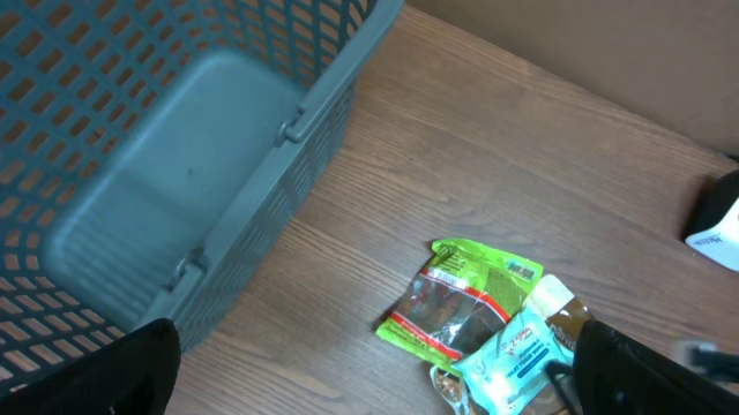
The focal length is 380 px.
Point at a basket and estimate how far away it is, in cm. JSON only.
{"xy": [176, 98], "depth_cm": 50.2}
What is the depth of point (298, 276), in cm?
47.8
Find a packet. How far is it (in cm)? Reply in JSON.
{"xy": [473, 284], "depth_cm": 43.7}
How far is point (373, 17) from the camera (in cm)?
24.4
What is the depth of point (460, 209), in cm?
50.9
